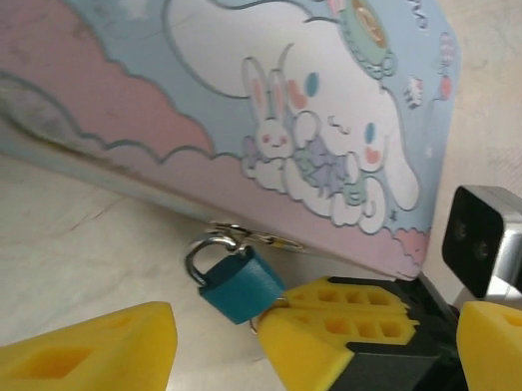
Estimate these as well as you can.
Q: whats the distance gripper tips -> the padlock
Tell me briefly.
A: The padlock is 5.5 centimeters away.
